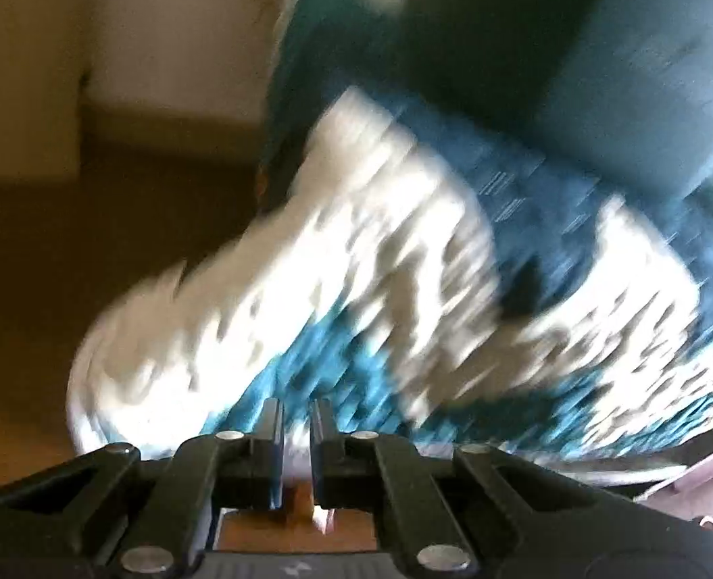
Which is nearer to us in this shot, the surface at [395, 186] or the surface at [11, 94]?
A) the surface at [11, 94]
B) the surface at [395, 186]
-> B)
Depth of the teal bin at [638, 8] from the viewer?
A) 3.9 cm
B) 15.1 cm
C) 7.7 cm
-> B)
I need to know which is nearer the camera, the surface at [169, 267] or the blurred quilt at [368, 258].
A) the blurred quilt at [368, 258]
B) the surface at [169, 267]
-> A)
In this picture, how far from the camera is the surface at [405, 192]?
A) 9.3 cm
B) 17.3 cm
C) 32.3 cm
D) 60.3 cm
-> B)
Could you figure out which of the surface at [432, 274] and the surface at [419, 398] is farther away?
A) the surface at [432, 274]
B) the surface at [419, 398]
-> B)
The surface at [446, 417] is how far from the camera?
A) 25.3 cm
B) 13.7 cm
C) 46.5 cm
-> A)
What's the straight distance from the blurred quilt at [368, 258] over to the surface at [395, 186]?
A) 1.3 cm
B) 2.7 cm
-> B)
